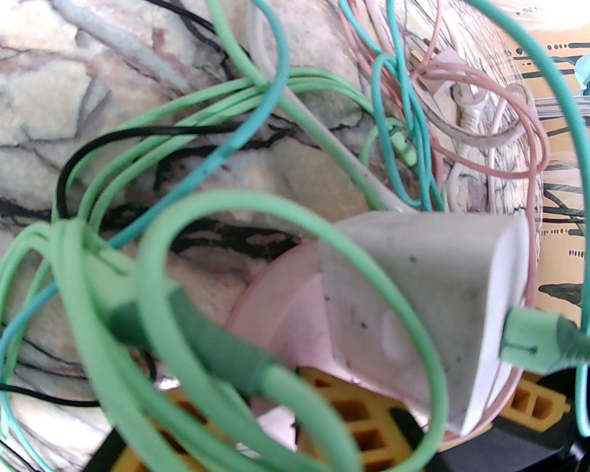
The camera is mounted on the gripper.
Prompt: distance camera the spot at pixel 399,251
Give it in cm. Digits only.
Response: 6.3

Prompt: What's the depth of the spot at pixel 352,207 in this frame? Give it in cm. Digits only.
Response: 13.7

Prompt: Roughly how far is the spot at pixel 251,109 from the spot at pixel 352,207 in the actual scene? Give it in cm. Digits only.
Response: 6.4

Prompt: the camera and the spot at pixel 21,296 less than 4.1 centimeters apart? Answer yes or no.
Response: No.

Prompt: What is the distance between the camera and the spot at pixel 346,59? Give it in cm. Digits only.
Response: 13.2

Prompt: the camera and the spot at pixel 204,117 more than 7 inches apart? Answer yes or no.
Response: No.

